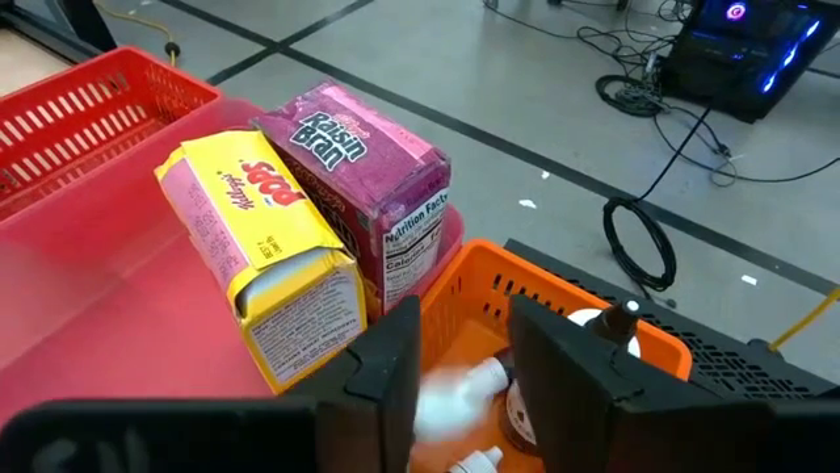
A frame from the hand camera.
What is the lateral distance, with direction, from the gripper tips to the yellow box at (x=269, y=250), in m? left 0.053 metres
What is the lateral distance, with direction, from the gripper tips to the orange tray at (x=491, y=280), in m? right 0.026 metres
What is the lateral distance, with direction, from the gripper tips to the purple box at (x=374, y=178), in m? left 0.027 metres
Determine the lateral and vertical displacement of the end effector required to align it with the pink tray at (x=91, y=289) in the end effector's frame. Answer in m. left 0.208 metres / down 0.060 metres
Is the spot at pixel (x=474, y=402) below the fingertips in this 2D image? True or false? true
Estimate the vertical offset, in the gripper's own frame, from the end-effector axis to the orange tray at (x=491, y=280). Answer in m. down 0.043 metres
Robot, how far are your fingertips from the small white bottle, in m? 0.121 metres
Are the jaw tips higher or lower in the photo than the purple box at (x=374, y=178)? lower
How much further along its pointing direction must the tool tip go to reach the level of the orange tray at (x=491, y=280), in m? 0.107 metres
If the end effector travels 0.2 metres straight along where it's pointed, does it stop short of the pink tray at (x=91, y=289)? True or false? false
